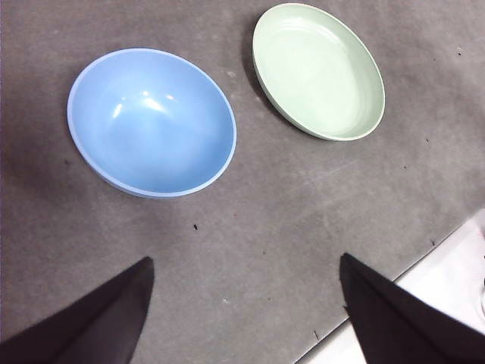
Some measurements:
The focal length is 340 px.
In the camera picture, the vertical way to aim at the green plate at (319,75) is up.
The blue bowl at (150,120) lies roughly 24.9 cm from the fingertips.
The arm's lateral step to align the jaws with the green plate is 9.5 cm to the right.
